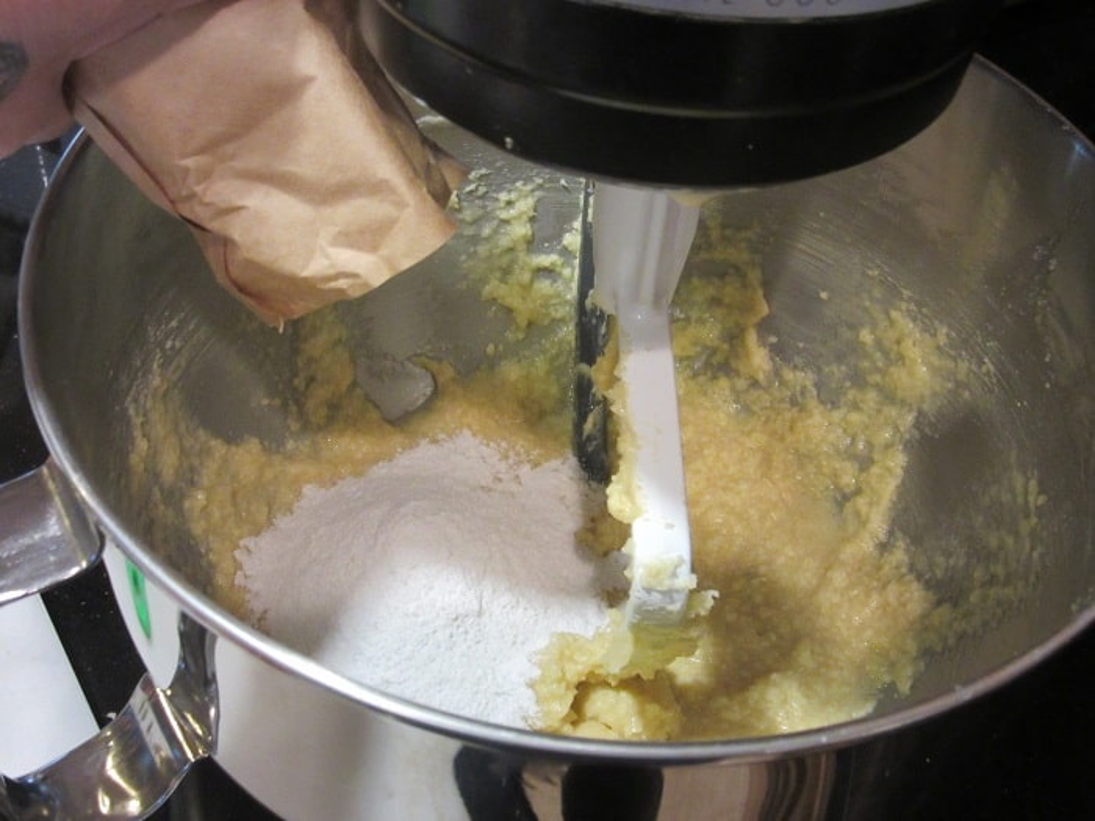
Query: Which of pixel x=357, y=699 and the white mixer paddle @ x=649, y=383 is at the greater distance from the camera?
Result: The white mixer paddle @ x=649, y=383
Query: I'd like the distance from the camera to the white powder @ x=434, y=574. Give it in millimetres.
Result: 447 mm
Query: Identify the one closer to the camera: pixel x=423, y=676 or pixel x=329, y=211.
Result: Pixel x=329, y=211
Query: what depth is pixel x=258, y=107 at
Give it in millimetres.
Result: 308 mm
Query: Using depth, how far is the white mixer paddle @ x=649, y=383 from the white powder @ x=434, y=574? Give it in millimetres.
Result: 86 mm
